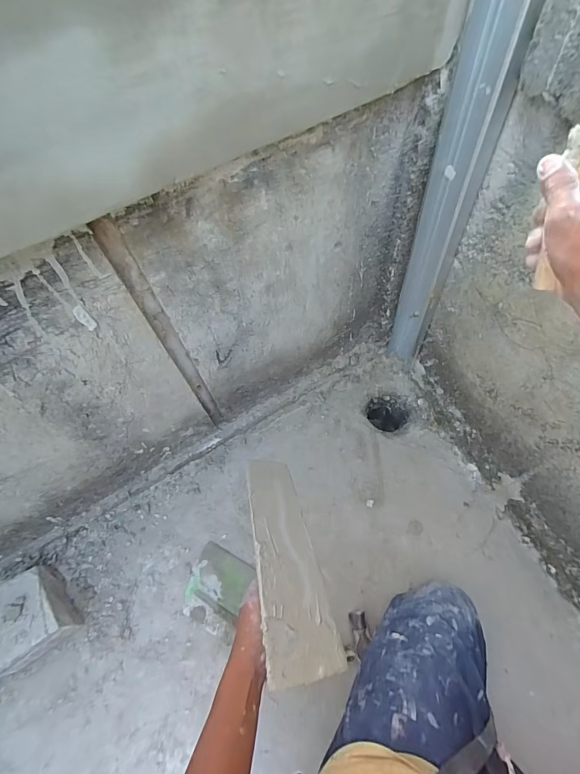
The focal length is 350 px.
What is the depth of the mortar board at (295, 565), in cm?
50.5
